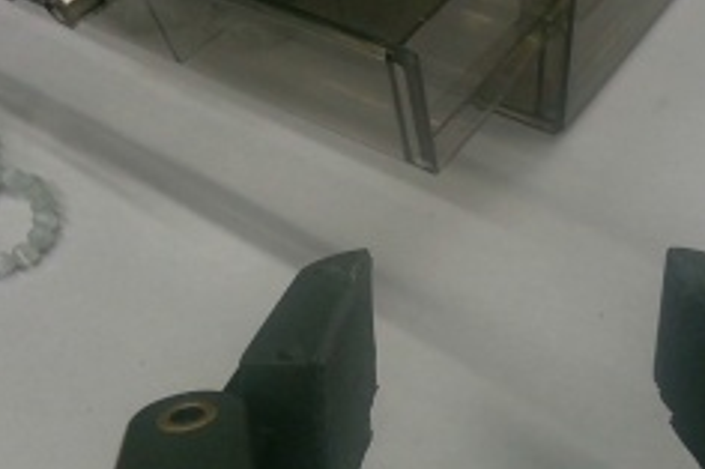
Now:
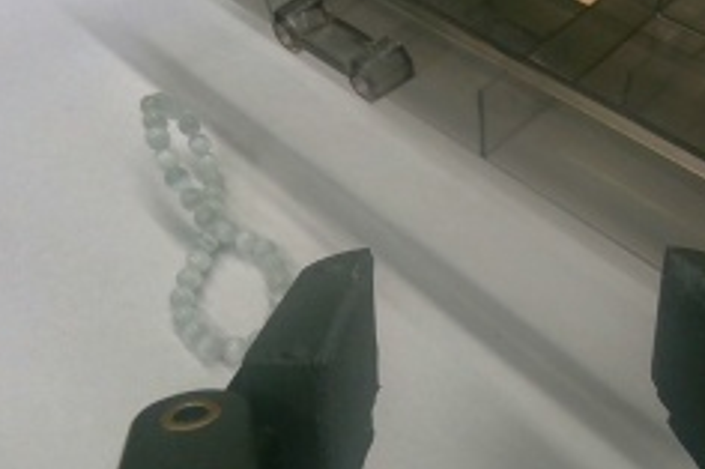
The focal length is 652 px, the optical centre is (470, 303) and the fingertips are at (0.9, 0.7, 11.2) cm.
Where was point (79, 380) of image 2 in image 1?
out of view
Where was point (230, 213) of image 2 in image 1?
[3, 161]
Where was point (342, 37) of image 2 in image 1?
out of view
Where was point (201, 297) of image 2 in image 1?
out of view
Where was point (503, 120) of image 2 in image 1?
[192, 31]
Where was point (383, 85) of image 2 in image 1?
[76, 10]
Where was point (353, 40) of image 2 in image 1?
out of view
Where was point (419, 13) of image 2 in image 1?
out of view
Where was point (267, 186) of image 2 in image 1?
[40, 137]
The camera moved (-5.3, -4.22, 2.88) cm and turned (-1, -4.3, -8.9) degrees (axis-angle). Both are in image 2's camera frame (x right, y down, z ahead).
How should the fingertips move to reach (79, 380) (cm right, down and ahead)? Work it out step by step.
In image 1: out of view, so can't triangulate
Depth ≈ 14.8 cm
Right of the camera = (x - centre x) * depth / focal length = (79 - 470) * 14.8 / 652 = -8.9 cm
Down from the camera = (y - centre y) * depth / focal length = (380 - 303) * 14.8 / 652 = 1.7 cm
Offset = (right, down, depth) - fingertips = (-8.9, 1.7, 14.8) - (0.9, 0.7, 11.2) = (-9.8, 1.0, 3.6) cm
Between the fingers? no
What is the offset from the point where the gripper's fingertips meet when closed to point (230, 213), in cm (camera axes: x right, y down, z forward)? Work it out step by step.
In image 1: (3, 161)
Lens distortion: small
With the camera's turn undone = (3, 161) rotated by (1, 4.3, 8.9) degrees = (98, 92)
Parallax in x = 98 - 230 = -132 px
Pixels from centre = 98 - 470 = -372 px
Depth = (focal length * move right - pixels from centre * move ahead) / parallax = (652 * (-5.3) - (-372) * 2.88) / (-132) = (-3455.6 - (-1071.36)) / (-132) = -2384.24 / (-132) = 18.1 cm
Right of the camera = (x - centre x) * depth / focal length = (230 - 470) * 18.1 / 652 = -6.7 cm
Down from the camera = (y - centre y) * depth / focal length = (213 - 303) * 18.1 / 652 = -2.5 cm
Offset = (right, down, depth) - fingertips = (-6.7, -2.5, 18.1) - (0.9, 0.7, 11.2) = (-7.6, -3.2, 6.9) cm
Between the fingers? no
